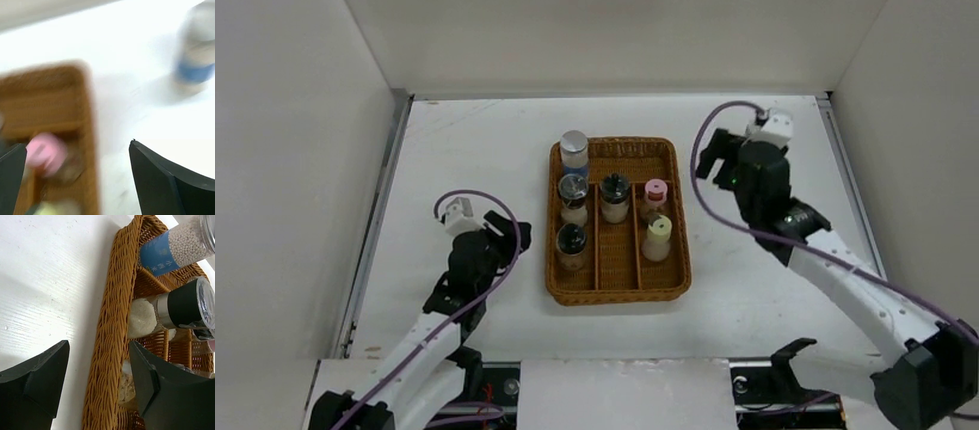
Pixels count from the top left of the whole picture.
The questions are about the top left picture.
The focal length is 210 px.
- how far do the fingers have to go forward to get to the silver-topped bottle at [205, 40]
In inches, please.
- 5.7 inches
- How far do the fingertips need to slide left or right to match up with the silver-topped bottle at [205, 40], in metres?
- right 0.150 metres
